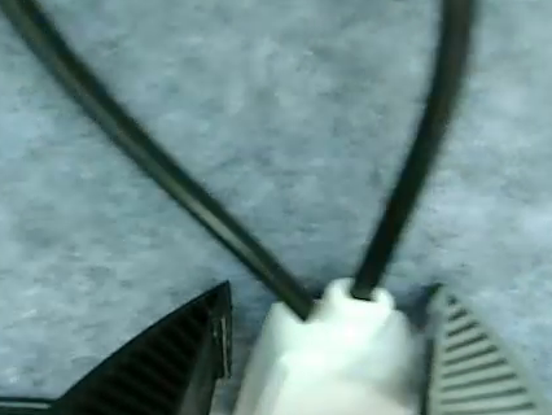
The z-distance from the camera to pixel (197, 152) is 0.11 metres.
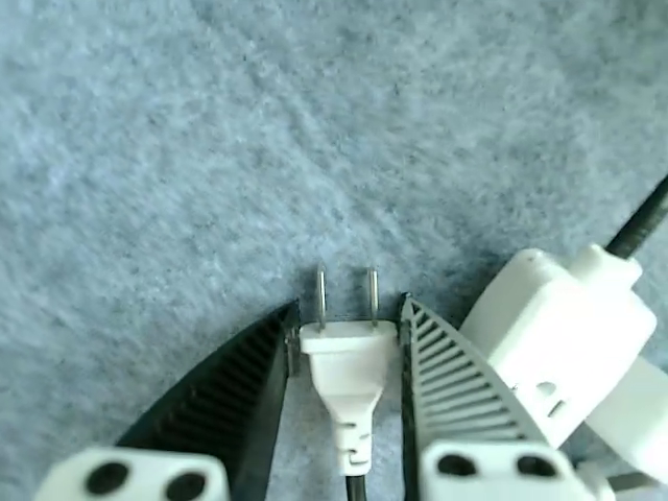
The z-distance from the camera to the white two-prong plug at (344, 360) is 0.13 metres.
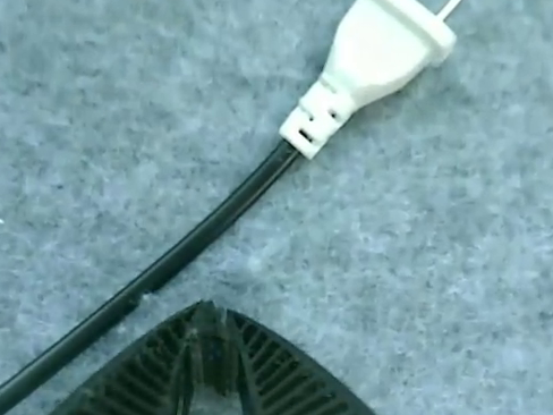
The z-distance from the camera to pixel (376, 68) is 0.11 metres.
